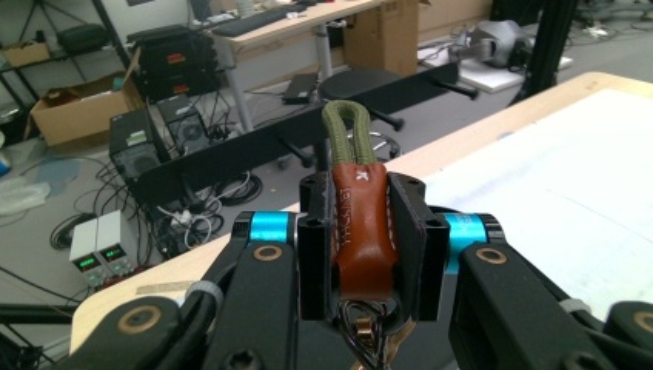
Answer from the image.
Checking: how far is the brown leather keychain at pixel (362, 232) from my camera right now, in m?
roughly 0.090 m
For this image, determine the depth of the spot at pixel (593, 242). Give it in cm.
roughly 34.7 cm
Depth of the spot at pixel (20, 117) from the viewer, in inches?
roughly 85.9 in
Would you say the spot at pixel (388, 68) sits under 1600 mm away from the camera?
no
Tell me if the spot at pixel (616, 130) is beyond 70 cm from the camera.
no
